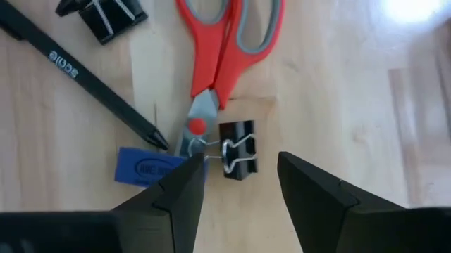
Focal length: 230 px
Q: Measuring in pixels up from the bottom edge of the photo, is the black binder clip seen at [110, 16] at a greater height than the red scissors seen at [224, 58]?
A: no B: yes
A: B: yes
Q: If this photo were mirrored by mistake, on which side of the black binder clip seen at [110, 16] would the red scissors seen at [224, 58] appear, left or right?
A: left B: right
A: A: left
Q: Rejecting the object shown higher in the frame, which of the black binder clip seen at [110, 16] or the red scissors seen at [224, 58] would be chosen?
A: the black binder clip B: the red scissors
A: B: the red scissors
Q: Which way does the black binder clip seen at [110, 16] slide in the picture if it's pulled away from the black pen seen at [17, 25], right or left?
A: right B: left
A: A: right
